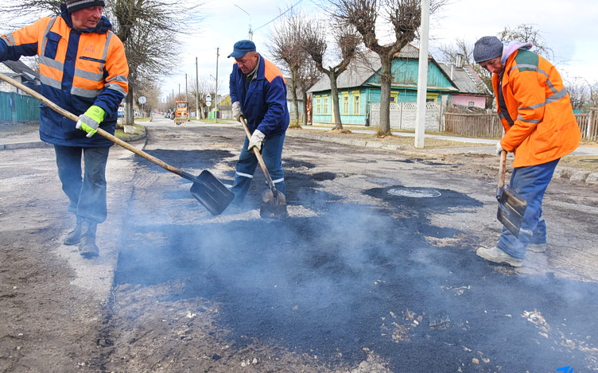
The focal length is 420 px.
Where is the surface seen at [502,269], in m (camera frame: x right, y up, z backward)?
(1.49, -0.61, -3.06)

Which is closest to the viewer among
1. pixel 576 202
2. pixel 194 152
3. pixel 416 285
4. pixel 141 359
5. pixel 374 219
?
pixel 141 359

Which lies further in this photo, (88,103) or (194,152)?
(194,152)

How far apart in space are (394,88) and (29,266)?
3275 cm

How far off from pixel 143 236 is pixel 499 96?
3.24 metres

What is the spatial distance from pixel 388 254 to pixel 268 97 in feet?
6.25

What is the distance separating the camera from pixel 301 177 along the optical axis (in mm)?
7095

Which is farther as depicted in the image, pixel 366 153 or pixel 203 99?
pixel 203 99

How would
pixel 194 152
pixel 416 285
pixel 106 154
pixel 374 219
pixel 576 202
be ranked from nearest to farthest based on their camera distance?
pixel 416 285 < pixel 106 154 < pixel 374 219 < pixel 576 202 < pixel 194 152

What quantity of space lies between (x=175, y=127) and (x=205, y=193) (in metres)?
26.6

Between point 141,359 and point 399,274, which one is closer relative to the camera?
point 141,359

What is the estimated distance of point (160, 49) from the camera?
68.9 ft

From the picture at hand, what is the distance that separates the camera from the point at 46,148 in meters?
10.8

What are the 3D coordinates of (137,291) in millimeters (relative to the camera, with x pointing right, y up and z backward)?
(-997, -647, -2587)

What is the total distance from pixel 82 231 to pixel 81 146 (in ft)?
2.48

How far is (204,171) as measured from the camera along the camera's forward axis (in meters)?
3.80

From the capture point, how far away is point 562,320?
2307 millimetres

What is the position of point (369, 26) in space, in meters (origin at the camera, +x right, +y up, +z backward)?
(3.06, 6.95, -18.30)

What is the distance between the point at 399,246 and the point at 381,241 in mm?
175

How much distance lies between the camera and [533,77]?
295 centimetres

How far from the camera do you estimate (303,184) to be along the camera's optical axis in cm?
639

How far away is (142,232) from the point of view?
377cm

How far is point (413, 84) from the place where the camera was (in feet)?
111
